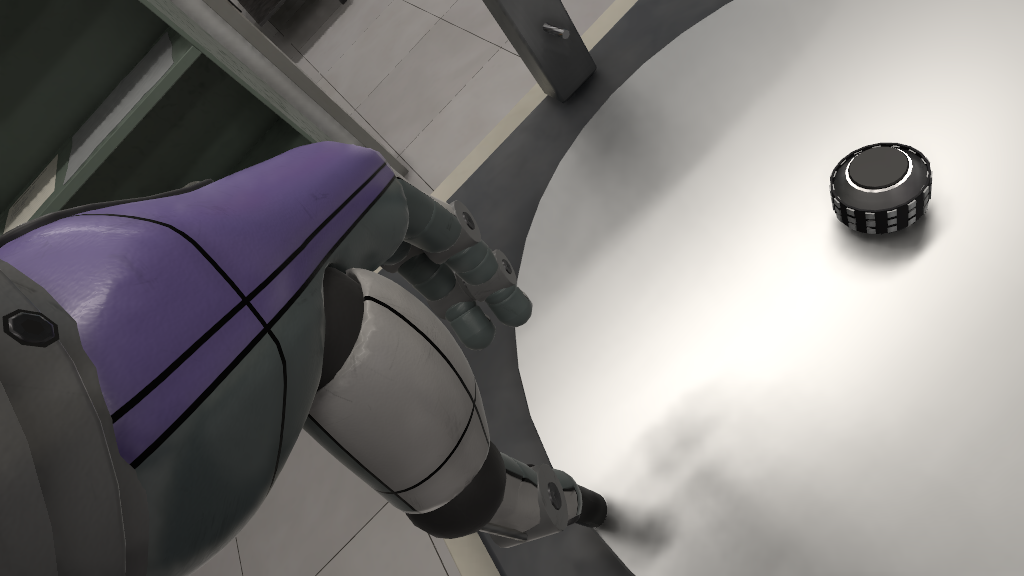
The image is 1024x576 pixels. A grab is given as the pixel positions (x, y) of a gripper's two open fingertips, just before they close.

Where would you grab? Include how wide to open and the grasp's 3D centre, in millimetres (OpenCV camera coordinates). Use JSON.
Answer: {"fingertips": [[805, 206], [962, 188]], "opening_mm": 59, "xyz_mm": [168, -41, 251]}

